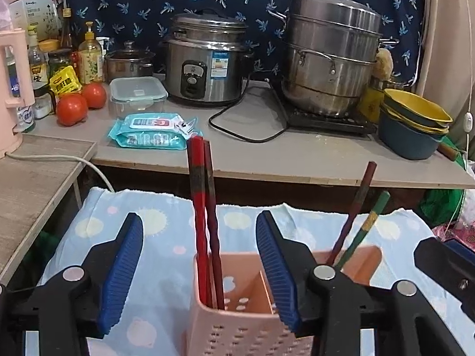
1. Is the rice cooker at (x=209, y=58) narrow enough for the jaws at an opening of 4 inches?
nope
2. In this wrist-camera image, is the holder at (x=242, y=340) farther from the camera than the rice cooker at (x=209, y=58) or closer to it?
closer
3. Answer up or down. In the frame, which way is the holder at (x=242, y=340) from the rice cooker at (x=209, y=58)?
down
